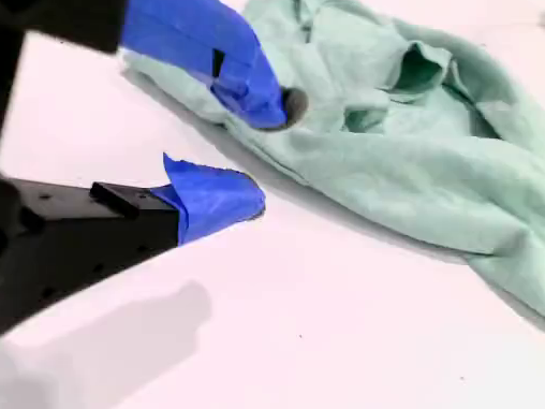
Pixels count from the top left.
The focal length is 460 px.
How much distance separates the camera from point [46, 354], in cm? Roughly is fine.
I'd say 15 cm.
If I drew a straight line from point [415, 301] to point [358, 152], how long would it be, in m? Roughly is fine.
roughly 0.07 m
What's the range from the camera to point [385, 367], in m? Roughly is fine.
Depth: 0.15 m.
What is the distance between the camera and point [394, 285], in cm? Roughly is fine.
17 cm.
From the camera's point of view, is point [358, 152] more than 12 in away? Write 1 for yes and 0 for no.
0
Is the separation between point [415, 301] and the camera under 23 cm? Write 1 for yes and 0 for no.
1
